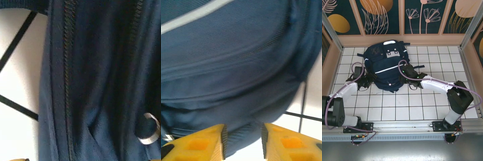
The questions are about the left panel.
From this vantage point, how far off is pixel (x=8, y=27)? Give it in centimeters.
About 13.5 cm

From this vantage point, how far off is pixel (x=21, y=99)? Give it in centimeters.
About 14.5 cm

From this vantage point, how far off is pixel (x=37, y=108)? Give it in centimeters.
About 15.1 cm

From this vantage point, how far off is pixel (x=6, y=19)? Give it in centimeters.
About 13.4 cm

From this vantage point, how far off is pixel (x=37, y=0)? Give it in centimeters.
About 13.9 cm

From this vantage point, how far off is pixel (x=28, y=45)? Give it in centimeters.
About 14.3 cm

